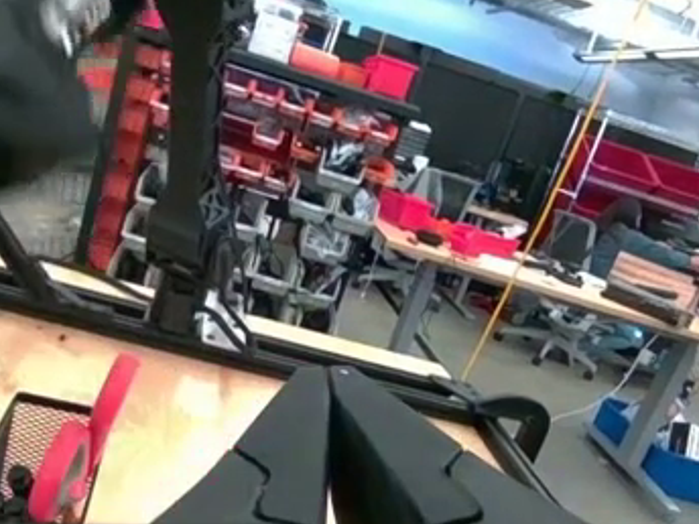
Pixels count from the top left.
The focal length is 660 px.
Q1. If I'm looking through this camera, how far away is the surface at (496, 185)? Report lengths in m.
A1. 4.892 m, roughly.

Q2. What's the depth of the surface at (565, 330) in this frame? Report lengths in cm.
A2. 416.8 cm from the camera.

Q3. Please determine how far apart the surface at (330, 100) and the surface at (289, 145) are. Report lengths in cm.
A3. Close to 21.3 cm.

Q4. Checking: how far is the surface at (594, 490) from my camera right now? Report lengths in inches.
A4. Maybe 110.9 in.

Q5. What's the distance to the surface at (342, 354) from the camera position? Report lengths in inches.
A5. Estimated at 32.1 in.

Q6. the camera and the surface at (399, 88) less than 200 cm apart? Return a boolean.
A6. false

